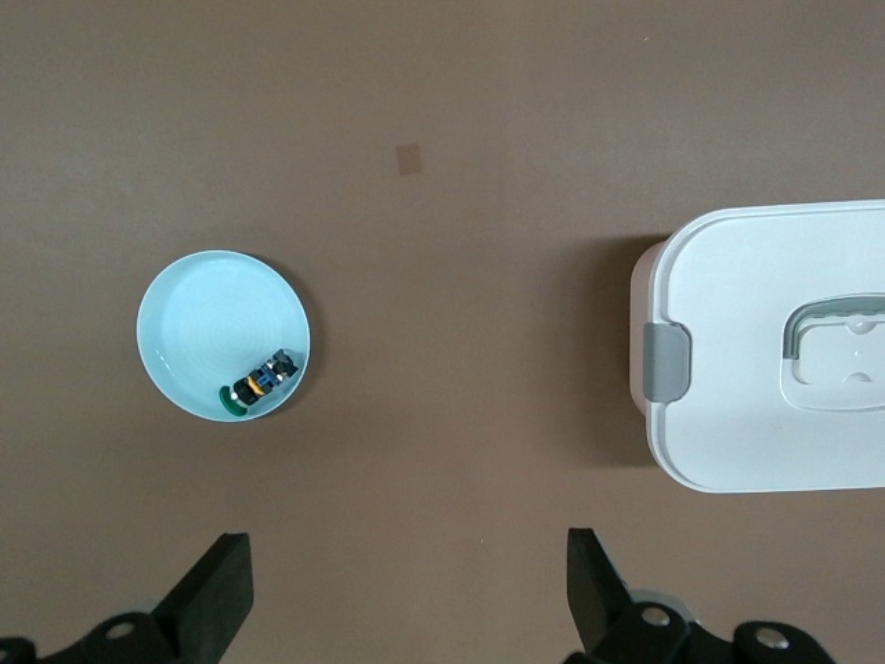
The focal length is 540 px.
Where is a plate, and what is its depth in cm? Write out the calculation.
Pixel: (201, 311)
Edges: (136, 336), (310, 336)
Size in pixels = 310 - 136 = 174 px
Physical size ≈ 18.7 cm
Depth = focal length × physical size / size in pixels = 540 × 18.7 / 174 = 58.0 cm
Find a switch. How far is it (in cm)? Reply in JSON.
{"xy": [259, 385], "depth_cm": 55.4}
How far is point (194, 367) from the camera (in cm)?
58.9
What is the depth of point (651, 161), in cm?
55.1
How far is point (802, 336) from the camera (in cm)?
42.5
